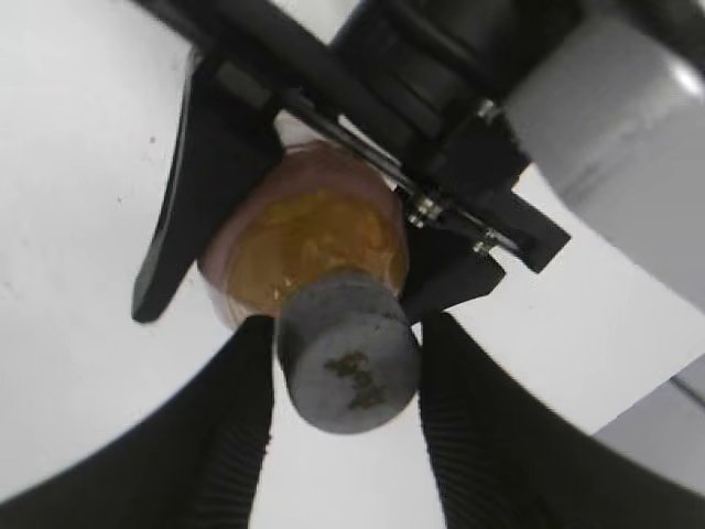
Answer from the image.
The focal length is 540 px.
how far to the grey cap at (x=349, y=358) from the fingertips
The fingertips are 2.0 centimetres from the grey cap at (x=349, y=358).
